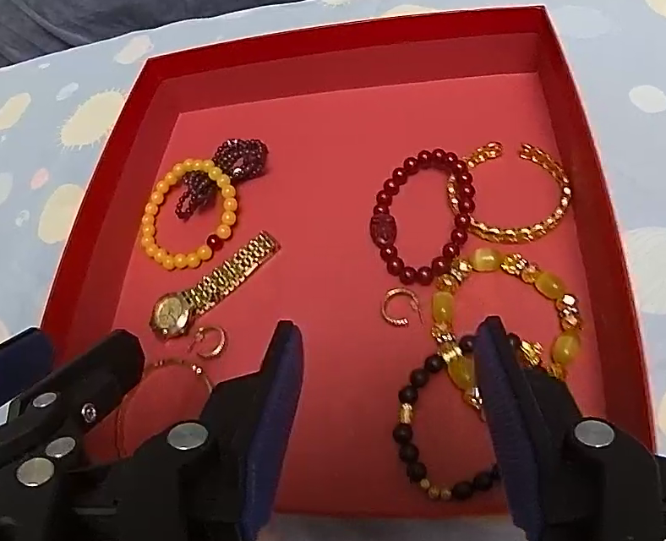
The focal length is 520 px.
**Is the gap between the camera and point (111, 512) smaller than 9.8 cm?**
Yes.

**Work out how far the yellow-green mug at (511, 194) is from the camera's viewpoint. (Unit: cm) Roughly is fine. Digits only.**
Not in this picture.

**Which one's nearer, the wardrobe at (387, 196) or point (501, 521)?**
Not in view.

